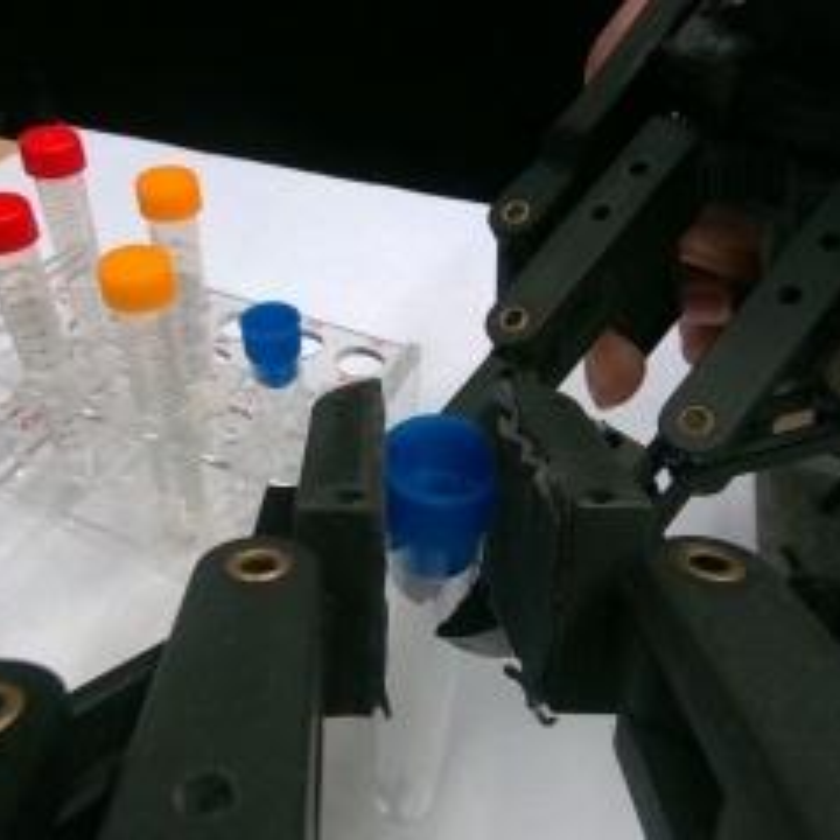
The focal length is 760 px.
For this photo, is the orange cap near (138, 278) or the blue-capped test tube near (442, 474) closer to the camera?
The blue-capped test tube.

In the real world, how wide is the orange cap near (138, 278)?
2.0 cm.

